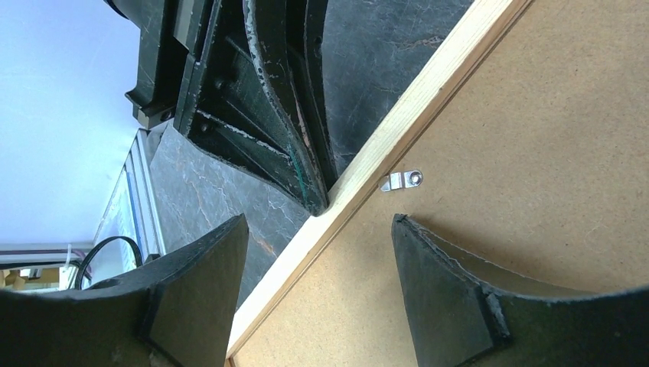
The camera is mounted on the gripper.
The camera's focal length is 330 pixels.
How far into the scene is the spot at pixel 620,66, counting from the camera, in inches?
4in
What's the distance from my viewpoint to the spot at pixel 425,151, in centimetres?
15cm
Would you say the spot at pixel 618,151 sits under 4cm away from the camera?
No
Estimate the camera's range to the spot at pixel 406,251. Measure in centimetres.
13cm
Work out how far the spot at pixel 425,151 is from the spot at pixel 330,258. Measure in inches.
3in
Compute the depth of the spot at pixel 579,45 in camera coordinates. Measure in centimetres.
12cm
